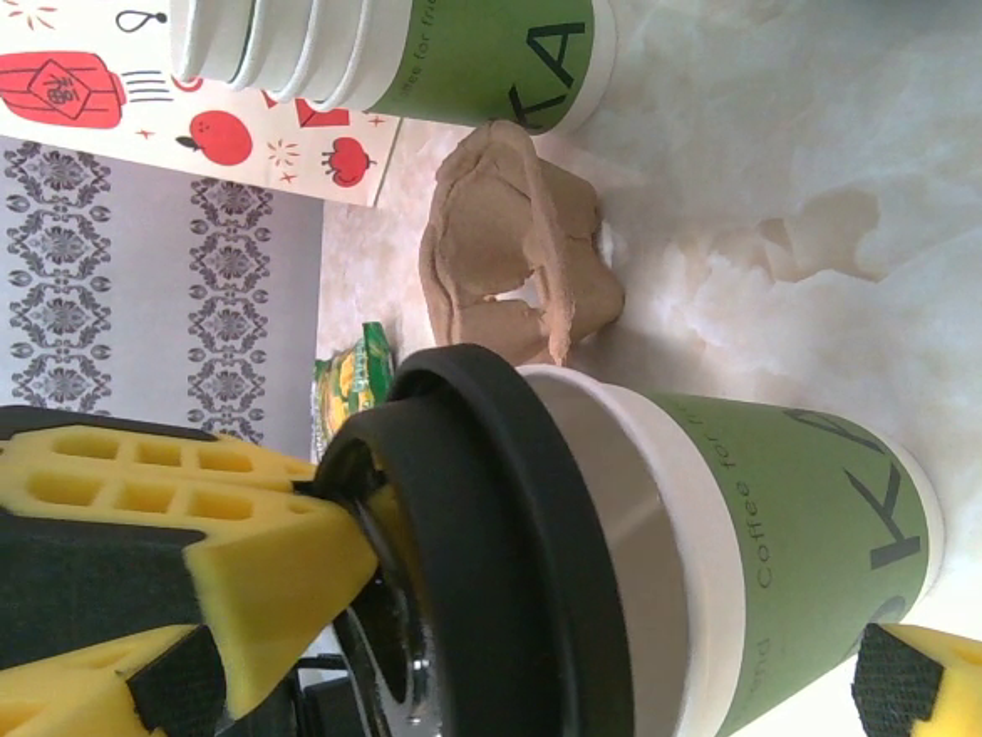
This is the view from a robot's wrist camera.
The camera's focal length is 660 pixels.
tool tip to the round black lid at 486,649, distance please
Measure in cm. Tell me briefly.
Measured at the fingertips, my distance to the round black lid at 486,649 is 1.4 cm.

